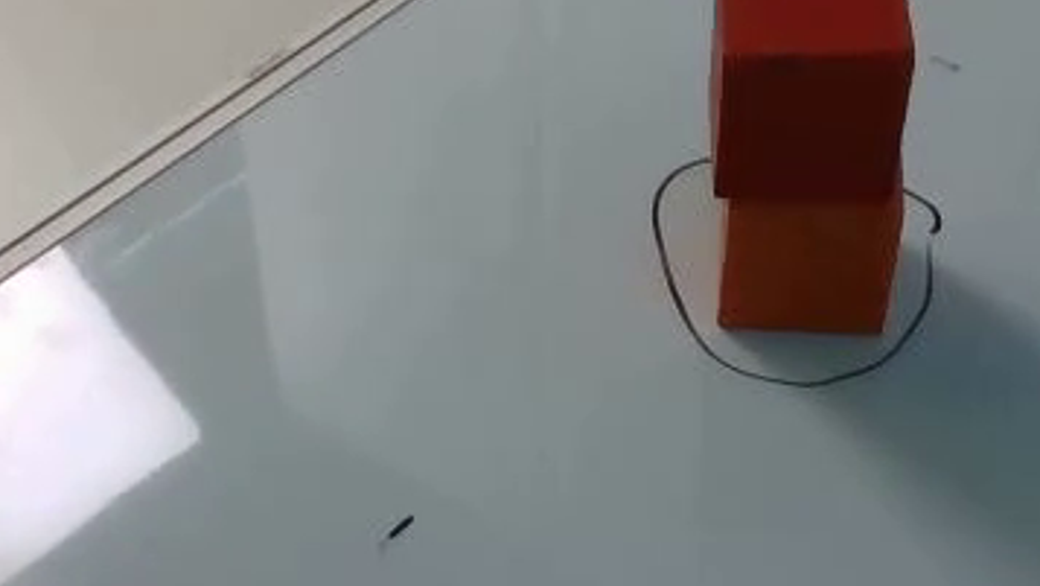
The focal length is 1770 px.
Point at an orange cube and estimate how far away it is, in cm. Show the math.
Location: (811, 266)
Opposite edges: (726, 252), (895, 260)
Apparent size = √((895 − 726)² + (260 − 252)²) = 169 px
Actual size ≈ 4.7 cm
Distance from the camera = focal length × actual size ÷ apparent size = 1770 × 4.7 ÷ 169 = 49.2 cm
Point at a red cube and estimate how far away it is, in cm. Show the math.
Location: (811, 24)
Opposite edges: (712, 71), (913, 71)
Apparent size = 913 − 712 = 201 px
Actual size ≈ 5.1 cm
Distance from the camera = focal length × actual size ÷ apparent size = 1770 × 5.1 ÷ 201 = 44.9 cm
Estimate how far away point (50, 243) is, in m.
0.573
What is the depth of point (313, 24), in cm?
64.8
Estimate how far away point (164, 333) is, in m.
0.542
